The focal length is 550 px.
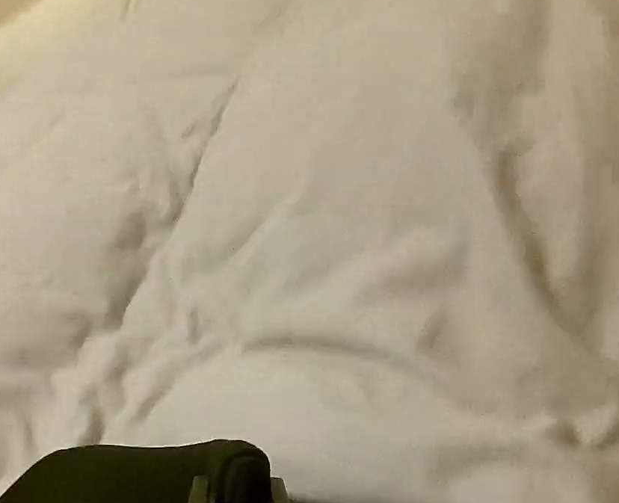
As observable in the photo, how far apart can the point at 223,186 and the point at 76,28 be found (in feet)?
2.282

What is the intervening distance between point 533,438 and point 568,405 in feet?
0.071

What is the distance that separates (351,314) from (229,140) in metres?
0.212

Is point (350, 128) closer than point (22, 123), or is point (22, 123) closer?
point (350, 128)

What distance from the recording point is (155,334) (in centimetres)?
39.0

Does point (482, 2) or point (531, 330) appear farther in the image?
point (482, 2)

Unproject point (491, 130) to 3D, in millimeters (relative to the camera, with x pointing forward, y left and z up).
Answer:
(291, -98, 68)

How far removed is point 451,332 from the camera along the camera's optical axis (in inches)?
9.74

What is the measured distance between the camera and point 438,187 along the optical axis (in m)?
0.285

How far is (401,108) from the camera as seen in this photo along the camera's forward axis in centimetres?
33.1

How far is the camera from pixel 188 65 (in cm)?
56.2

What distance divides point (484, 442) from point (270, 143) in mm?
251

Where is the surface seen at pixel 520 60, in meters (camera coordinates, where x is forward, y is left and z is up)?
(0.333, -0.135, 0.127)

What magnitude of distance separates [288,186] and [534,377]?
0.189m

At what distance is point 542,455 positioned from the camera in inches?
7.84

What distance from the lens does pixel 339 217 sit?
0.312 metres

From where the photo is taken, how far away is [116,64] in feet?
2.126

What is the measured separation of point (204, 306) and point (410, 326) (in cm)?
16.7

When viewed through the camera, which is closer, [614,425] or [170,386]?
[614,425]

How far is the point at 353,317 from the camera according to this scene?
0.896ft

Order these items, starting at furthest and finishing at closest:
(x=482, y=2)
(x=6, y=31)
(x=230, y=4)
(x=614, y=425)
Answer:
(x=6, y=31) → (x=230, y=4) → (x=482, y=2) → (x=614, y=425)

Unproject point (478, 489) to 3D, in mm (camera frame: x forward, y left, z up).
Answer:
(198, -67, -88)

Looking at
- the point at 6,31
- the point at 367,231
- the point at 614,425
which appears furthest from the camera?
the point at 6,31
